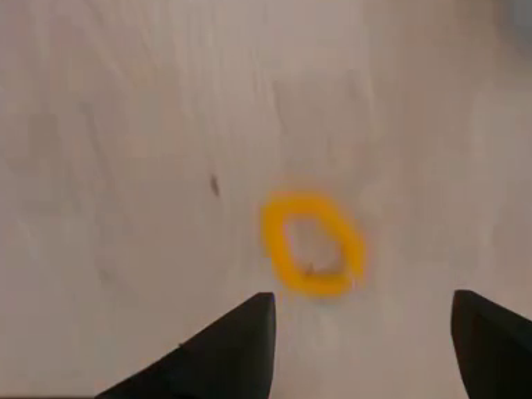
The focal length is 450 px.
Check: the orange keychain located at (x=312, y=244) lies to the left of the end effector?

Yes.

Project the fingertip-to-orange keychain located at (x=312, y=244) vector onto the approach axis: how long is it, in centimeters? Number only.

11.0

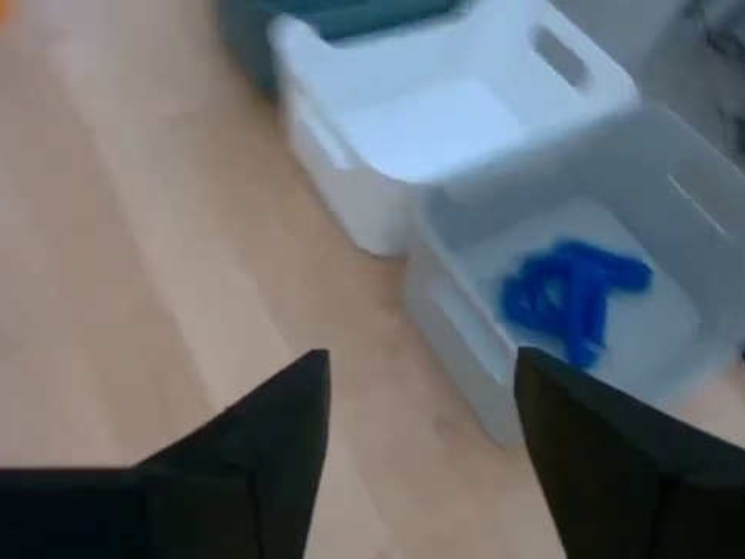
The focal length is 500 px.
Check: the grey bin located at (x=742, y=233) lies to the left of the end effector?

No.

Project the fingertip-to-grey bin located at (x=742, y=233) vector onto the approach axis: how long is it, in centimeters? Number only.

18.5

